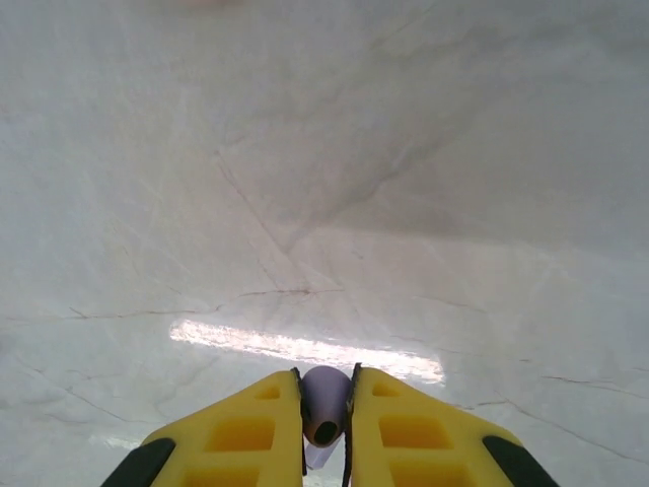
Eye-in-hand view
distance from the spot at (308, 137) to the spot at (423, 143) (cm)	3.7
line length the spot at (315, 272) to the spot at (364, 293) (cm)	1.9
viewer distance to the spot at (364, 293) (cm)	14.1
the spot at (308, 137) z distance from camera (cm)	13.0
